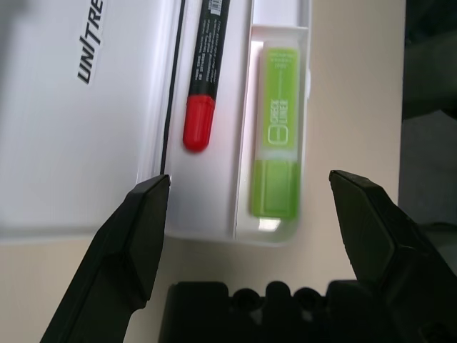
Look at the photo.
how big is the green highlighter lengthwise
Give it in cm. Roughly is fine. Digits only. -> 11
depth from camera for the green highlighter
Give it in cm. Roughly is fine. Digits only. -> 16
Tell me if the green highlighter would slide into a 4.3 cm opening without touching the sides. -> yes
